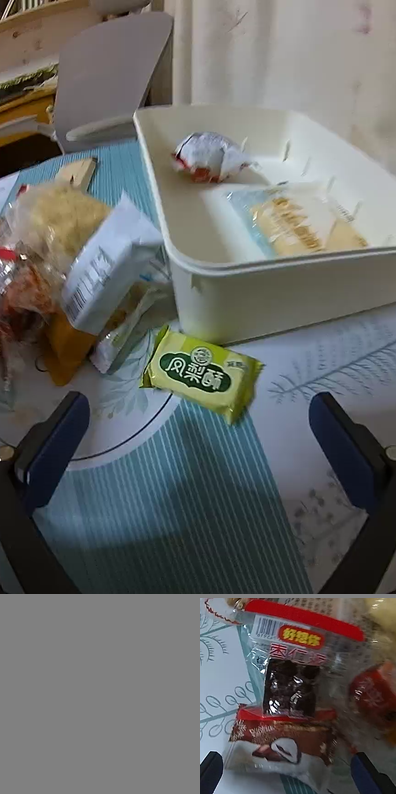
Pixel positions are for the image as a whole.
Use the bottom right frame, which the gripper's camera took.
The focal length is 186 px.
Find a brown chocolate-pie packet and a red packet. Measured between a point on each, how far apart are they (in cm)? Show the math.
Brown chocolate-pie packet: at (283, 745), depth ≈ 13.0 cm
Red packet: at (382, 694), depth ≈ 11.7 cm
Gap across the image ≈ 7.8 cm
Depth gap = 13.0 - 11.7 = 1.3 cm
Distance = √(gap across the image² + depth gap²) = √(7.8² + 1.3²) = 7.9 cm
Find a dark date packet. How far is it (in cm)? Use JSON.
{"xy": [290, 691], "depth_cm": 12.9}
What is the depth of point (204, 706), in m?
0.144
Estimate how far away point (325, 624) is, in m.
0.120
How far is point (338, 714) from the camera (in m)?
0.149
